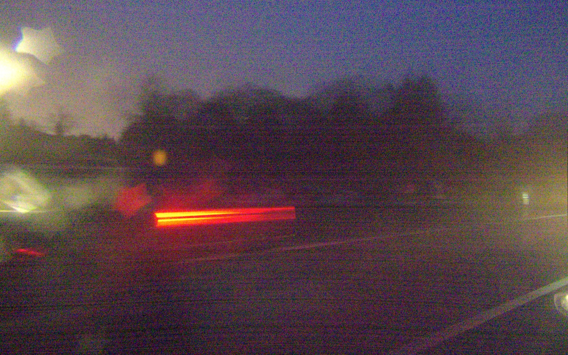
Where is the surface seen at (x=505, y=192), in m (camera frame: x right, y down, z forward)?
(18.00, 0.99, 23.88)

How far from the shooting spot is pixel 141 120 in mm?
38743

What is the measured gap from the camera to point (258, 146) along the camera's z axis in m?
24.1

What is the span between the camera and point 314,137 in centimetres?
2663

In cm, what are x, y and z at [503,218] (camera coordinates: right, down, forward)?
(894, 153, 1198)

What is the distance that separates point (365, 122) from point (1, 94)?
97367 millimetres

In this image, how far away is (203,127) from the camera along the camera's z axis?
2880 centimetres

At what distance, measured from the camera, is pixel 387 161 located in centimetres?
2424

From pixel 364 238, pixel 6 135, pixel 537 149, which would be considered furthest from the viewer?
pixel 6 135

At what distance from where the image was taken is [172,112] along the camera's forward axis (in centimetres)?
3887

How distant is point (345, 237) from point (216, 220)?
4.91 meters

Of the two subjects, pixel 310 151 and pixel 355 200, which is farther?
pixel 310 151

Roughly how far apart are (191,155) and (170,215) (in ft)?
77.0

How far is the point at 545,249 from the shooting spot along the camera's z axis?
6513mm

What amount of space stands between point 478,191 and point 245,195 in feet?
94.3

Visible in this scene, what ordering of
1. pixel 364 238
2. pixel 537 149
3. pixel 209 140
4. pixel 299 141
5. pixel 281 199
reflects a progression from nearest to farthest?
pixel 281 199 < pixel 364 238 < pixel 299 141 < pixel 209 140 < pixel 537 149

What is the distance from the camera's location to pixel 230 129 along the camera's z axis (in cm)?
2828

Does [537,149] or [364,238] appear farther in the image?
[537,149]

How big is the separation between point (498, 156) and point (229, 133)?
31.7 m

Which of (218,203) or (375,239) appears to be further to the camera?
(375,239)

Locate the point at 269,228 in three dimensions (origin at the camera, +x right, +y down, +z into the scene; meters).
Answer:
(-0.20, 0.59, 3.65)

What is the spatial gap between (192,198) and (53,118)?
76.6 meters

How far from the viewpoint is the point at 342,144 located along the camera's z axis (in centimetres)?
2485
